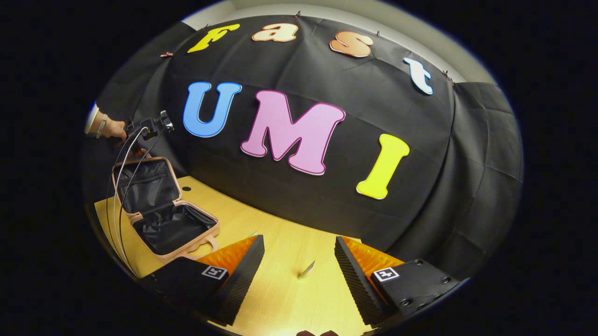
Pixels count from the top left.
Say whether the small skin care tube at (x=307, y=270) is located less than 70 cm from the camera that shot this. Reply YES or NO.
YES.
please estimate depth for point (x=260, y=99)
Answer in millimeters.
546 mm.
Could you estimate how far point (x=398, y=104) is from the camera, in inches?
Depth: 18.6 in.
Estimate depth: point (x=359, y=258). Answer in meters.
Roughly 0.091 m from the viewpoint.
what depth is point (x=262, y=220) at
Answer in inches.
I'd say 26.2 in.
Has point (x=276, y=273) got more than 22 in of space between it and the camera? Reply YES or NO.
NO.
